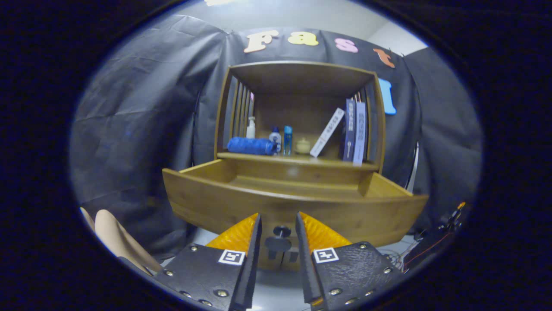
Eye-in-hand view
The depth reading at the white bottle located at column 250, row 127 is 66 cm.
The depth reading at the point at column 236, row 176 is 55 cm.
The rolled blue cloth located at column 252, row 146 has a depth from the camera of 47 cm.
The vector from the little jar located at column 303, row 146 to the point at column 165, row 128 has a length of 72 cm.
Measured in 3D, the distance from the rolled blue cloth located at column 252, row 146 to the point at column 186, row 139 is 51 cm.
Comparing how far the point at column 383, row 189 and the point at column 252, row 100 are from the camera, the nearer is the point at column 383, row 189.
